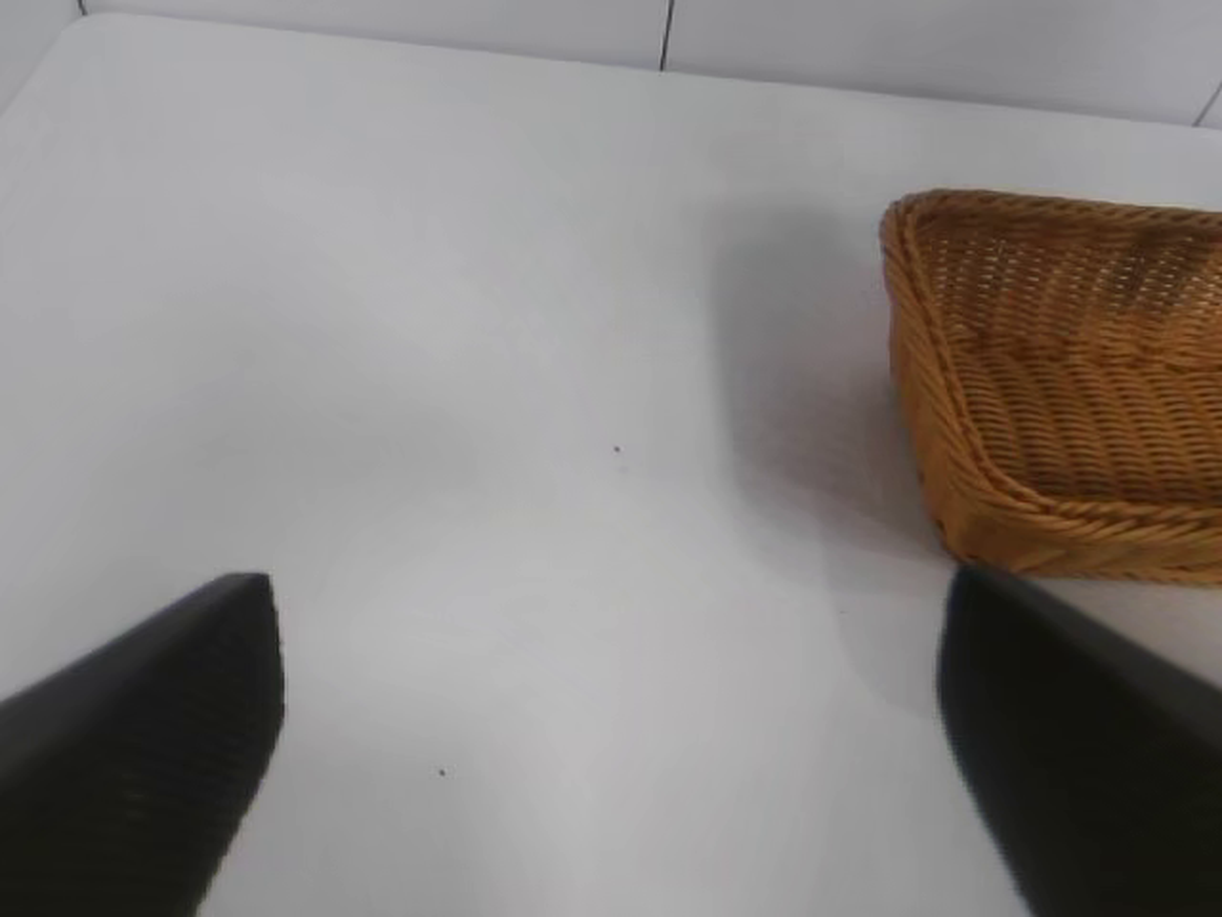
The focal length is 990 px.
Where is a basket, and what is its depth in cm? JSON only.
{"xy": [1058, 323], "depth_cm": 51.2}
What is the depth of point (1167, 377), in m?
0.52
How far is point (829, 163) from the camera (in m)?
0.62
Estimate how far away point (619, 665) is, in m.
0.40
